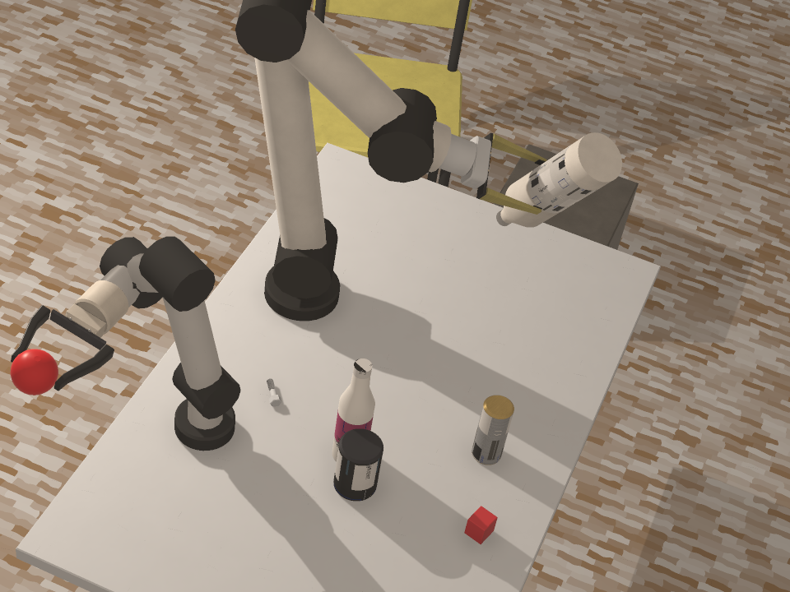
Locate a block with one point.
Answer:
(480,524)

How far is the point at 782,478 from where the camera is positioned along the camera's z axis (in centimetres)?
367.3

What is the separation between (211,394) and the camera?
2.339 metres

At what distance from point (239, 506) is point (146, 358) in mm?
1398

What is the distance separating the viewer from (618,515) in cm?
352.4

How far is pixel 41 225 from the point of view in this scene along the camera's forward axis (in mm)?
3993

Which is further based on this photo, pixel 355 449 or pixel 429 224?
pixel 429 224

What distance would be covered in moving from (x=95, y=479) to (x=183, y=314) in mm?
378

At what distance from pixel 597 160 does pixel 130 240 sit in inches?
30.43

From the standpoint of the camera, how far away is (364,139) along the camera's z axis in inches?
145.79

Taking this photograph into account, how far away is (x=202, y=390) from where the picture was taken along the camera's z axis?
2345mm

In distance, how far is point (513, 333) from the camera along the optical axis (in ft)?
8.938

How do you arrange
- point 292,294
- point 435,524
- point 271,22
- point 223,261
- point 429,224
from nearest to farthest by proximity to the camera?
1. point 271,22
2. point 435,524
3. point 292,294
4. point 429,224
5. point 223,261

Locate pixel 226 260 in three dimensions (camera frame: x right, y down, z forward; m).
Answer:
(-0.469, -0.100, 3.985)

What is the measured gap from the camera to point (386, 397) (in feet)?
8.443

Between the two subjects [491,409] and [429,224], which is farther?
[429,224]

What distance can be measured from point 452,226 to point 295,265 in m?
0.450

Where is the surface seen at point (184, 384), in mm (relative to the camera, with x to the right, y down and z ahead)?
(-349, 147, 2368)
